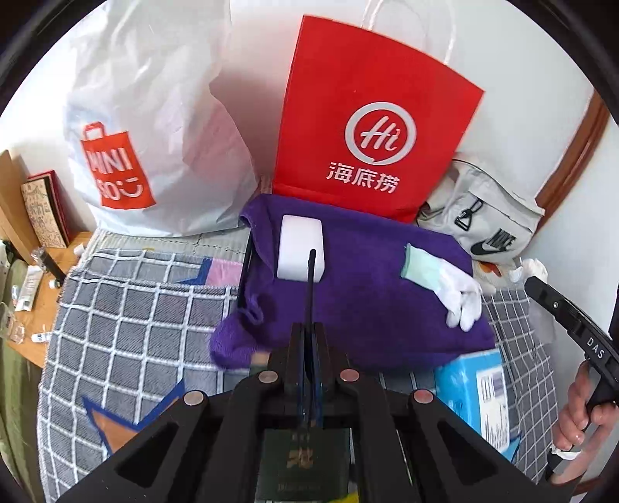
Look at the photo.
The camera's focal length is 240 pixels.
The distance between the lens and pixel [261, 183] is 0.321 m.
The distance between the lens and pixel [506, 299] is 0.365 m.
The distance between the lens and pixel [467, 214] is 0.331 m.
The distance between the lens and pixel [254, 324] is 0.216 m.
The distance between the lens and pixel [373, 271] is 0.314 m.
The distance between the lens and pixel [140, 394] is 0.169 m.
